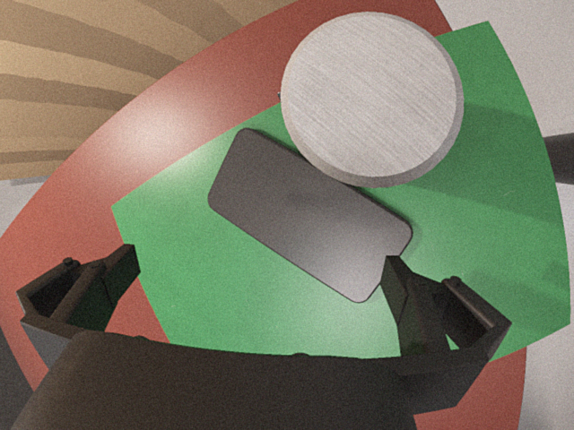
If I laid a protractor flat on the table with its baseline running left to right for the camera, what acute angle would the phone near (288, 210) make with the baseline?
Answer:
29 degrees
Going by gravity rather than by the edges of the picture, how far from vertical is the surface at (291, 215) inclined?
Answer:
90 degrees
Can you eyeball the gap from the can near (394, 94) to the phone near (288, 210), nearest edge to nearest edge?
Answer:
1.0 centimetres
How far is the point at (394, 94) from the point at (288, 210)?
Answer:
14.7 centimetres
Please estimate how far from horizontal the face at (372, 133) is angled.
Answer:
0 degrees
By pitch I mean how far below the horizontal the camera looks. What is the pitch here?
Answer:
70 degrees
